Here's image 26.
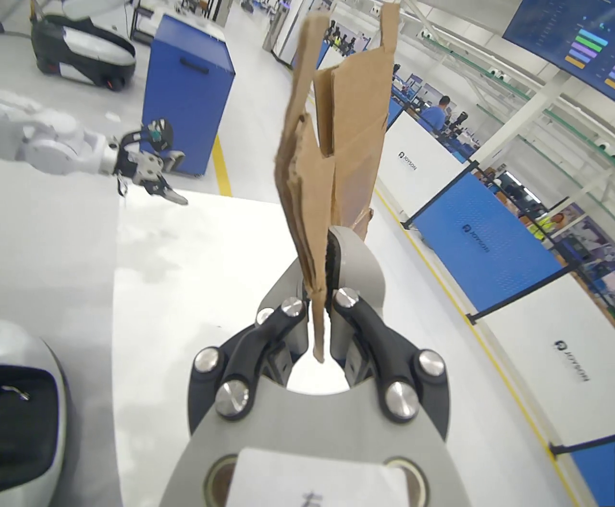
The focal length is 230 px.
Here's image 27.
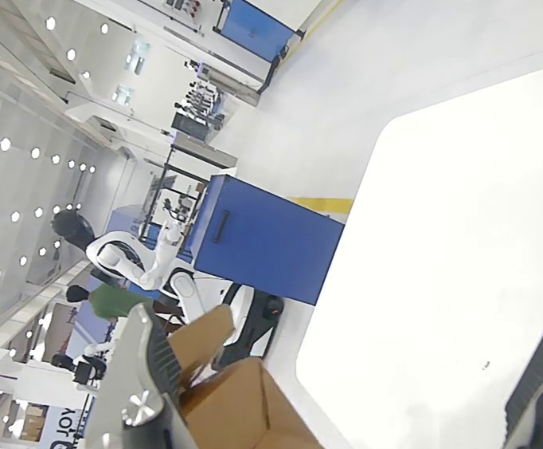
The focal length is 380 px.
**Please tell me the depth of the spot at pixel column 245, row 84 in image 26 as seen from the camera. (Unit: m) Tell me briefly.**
Maybe 3.89 m.

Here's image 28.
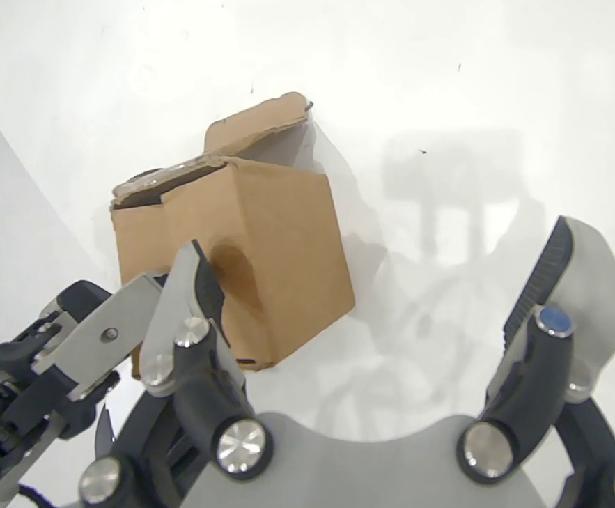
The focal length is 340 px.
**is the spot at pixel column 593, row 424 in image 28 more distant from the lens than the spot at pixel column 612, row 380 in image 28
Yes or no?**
no

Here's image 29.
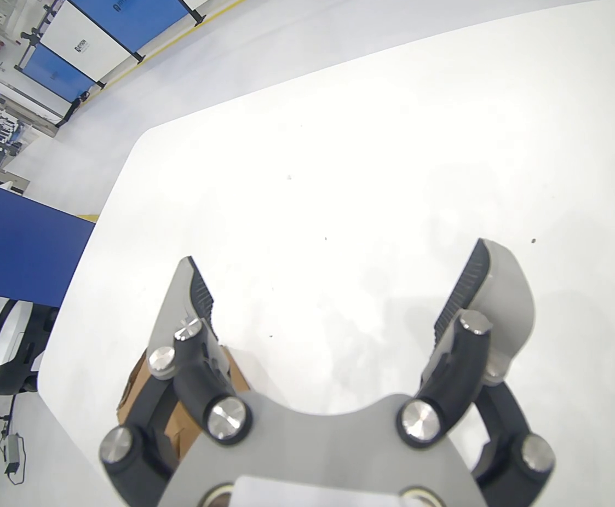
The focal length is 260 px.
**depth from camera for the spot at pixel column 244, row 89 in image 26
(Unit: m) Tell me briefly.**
That's 3.71 m.

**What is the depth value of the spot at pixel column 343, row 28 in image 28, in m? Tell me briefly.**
The depth is 0.18 m.

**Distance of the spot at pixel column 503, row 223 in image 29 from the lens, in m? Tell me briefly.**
The depth is 0.19 m.

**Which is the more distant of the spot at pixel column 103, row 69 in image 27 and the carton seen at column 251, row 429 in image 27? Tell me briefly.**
That would be the spot at pixel column 103, row 69 in image 27.

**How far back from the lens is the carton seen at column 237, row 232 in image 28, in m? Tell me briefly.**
Its depth is about 0.14 m.

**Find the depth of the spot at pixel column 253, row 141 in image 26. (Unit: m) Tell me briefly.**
Its depth is about 2.73 m.

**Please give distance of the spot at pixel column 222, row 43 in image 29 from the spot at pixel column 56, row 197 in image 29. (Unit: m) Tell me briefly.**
The distance is about 2.89 m.

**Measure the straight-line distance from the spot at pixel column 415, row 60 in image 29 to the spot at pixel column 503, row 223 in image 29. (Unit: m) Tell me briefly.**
Around 0.22 m.

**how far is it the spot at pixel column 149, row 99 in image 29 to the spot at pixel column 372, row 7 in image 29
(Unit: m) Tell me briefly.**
Roughly 2.45 m.

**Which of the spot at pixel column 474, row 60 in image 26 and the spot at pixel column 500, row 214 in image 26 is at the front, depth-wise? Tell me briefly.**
The spot at pixel column 500, row 214 in image 26 is in front.

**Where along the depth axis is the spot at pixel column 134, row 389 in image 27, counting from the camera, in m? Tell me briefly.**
0.09 m, roughly.

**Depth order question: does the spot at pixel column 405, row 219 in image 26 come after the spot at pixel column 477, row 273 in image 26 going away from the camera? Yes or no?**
yes

